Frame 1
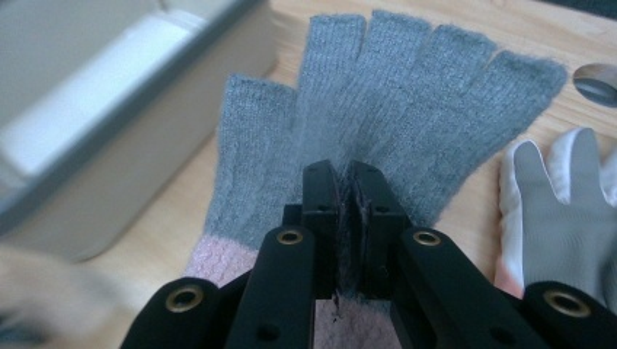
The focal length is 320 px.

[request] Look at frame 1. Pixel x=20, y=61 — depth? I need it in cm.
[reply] 27.5
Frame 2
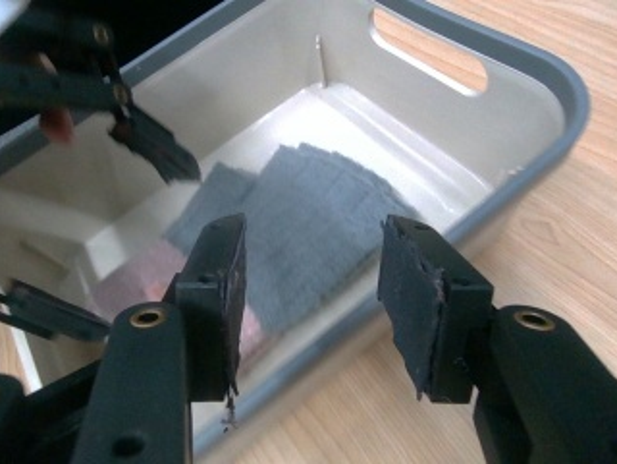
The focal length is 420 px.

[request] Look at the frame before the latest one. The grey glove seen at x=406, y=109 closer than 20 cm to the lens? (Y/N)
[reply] Y.
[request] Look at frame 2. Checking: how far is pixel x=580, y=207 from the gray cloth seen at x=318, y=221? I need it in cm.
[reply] 14.5
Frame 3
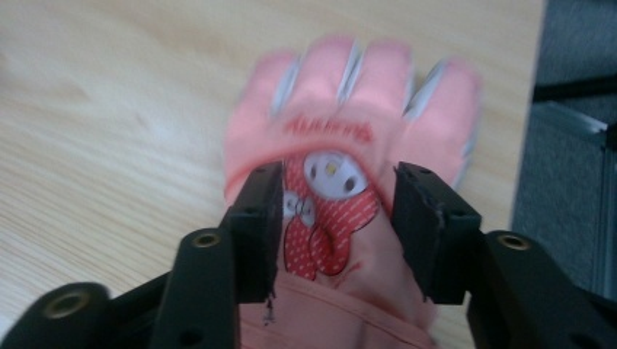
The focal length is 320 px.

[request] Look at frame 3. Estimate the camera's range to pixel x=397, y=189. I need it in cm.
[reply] 9.5
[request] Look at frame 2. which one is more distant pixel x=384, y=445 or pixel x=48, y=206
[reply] pixel x=48, y=206
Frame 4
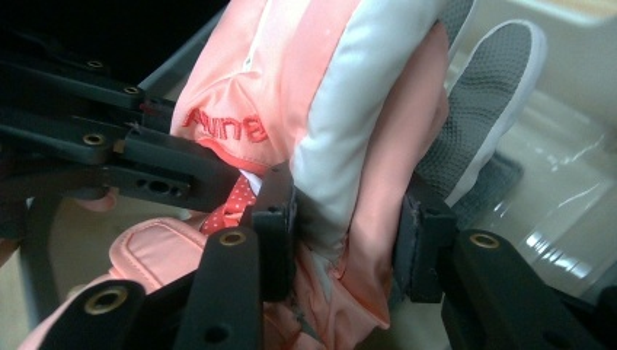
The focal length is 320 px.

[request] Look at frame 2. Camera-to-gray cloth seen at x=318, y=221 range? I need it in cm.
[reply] 23.4
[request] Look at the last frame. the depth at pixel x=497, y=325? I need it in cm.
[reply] 5.0
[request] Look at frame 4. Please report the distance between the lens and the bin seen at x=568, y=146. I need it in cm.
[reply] 16.5
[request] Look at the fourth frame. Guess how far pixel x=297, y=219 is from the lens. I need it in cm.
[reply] 8.7
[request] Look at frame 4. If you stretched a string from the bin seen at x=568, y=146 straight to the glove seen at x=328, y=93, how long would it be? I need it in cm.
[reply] 16.3
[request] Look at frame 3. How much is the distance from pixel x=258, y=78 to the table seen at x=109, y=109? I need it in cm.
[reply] 8.0
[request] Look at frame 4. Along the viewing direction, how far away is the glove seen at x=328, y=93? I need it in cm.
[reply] 7.1
